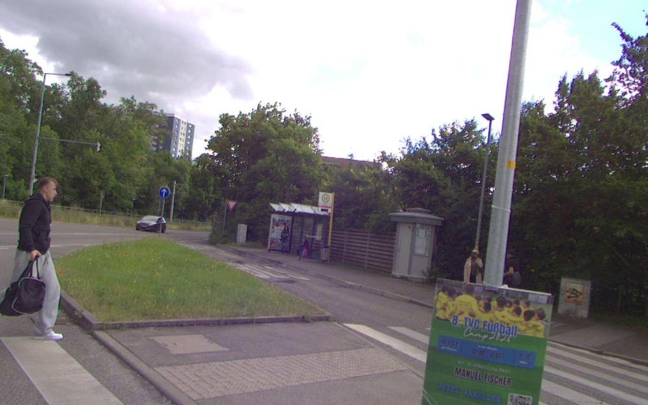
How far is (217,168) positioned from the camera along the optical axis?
39.1 meters

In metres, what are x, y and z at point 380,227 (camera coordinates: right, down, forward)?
(2.52, 1.06, 20.66)

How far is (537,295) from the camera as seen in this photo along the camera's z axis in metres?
2.90

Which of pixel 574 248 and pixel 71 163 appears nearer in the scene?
pixel 574 248

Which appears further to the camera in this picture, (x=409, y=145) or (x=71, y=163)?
(x=71, y=163)

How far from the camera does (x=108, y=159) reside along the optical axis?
7341 centimetres

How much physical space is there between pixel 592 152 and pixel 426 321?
299 inches

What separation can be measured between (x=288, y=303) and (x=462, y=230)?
1182 centimetres

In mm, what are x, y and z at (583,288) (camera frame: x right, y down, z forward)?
(7793, 2501, 14021)

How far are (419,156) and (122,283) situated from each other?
599 inches

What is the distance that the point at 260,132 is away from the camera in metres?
41.5

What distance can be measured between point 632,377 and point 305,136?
2923cm

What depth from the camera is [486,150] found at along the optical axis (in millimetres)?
20506

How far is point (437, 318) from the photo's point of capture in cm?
1122

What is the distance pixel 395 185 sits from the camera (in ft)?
74.5

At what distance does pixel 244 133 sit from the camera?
38508 millimetres

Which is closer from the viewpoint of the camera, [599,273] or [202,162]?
[599,273]

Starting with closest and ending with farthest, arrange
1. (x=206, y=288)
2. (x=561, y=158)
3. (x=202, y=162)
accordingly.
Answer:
(x=206, y=288) < (x=561, y=158) < (x=202, y=162)

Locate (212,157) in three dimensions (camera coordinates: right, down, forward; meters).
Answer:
(-11.24, -4.39, 46.68)

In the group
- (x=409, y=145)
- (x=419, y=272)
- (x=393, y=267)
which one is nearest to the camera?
(x=419, y=272)

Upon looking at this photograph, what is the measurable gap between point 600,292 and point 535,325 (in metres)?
16.1

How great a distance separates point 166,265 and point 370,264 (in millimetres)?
11254

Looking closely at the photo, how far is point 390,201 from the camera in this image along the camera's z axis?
2264 centimetres
